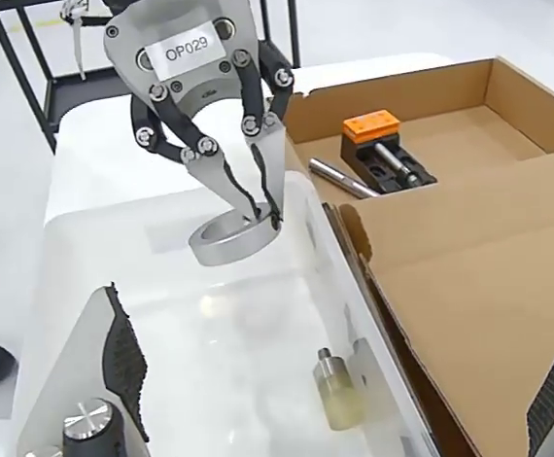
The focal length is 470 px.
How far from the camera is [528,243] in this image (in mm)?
355

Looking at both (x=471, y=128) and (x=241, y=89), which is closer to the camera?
(x=241, y=89)

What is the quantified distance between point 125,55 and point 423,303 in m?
0.233

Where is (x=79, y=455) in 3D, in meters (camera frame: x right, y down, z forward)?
(-0.032, 0.037, 0.079)

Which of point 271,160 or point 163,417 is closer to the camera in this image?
point 271,160

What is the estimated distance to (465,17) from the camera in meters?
2.796

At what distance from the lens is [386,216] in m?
0.377

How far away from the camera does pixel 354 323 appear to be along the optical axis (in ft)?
0.946

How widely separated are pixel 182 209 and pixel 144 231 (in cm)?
3.4

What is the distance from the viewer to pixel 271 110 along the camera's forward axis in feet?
0.841

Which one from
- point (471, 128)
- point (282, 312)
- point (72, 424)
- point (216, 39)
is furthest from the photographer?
point (471, 128)

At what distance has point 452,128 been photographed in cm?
58.2

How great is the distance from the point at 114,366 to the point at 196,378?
0.278 meters

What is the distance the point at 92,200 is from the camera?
559 millimetres

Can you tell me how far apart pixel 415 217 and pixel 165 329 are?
8.80 inches

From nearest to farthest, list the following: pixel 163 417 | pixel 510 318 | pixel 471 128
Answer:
pixel 510 318 → pixel 163 417 → pixel 471 128

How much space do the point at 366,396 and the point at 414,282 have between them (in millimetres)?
94

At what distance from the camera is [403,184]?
1.576 feet

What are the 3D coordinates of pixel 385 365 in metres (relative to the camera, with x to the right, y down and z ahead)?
(0.054, 0.075, 0.246)

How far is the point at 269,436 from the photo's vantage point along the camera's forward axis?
31.9 cm

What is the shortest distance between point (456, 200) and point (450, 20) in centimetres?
282.3

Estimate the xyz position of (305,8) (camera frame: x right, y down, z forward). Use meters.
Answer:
(0.146, -1.416, 3.121)

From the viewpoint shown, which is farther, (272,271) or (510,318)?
(272,271)
